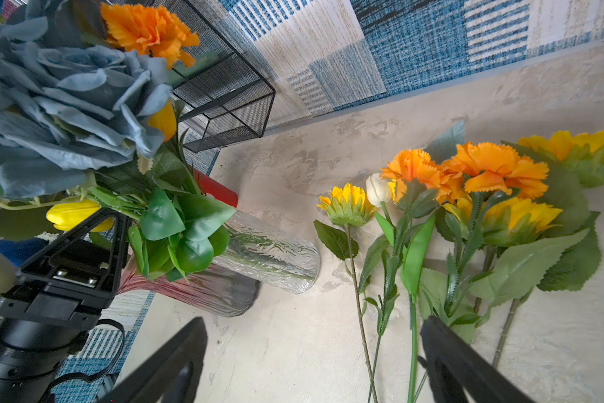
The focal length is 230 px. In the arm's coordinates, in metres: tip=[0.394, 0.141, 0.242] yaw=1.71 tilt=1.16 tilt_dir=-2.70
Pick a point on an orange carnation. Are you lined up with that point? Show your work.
Orange carnation: pixel (500, 169)
Going straight down, the gripper lands at: (431, 358)
Offset right in the image ~ 0.108 m
Offset up in the image ~ 0.119 m
Image right, in the arm's axes = (cos(yaw), sin(yaw)) = (cos(1.71), sin(1.71)) = (-0.139, 0.990)
Image up, in the arm's axes = (-sin(yaw), cos(yaw)) = (-0.990, -0.139)
Move = offset right * image right + offset up * image up = 0.108 * (-0.139, 0.990) + 0.119 * (-0.990, -0.139) = (-0.133, 0.090) m
Target = tip + move = (0.394, 0.141) + (-0.133, 0.090) = (0.261, 0.231) m
Distance to move = sqrt((-0.133)**2 + 0.090**2) = 0.161 m
Lined up (within 0.02 m)? 0.161 >= 0.02, so no
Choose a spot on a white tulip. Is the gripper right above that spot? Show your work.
White tulip: pixel (377, 189)
Going straight down, the gripper lands at: (431, 358)
Offset right in the image ~ -0.009 m
Offset up in the image ~ 0.181 m
Image right, in the arm's axes = (cos(yaw), sin(yaw)) = (cos(1.71), sin(1.71)) = (-0.139, 0.990)
Image up, in the arm's axes = (-sin(yaw), cos(yaw)) = (-0.990, -0.139)
Move = offset right * image right + offset up * image up = -0.009 * (-0.139, 0.990) + 0.181 * (-0.990, -0.139) = (-0.178, -0.034) m
Target = tip + move = (0.394, 0.141) + (-0.178, -0.034) = (0.216, 0.107) m
Distance to move = sqrt((-0.178)**2 + (-0.034)**2) = 0.181 m
Lined up (within 0.02 m)? 0.181 >= 0.02, so no
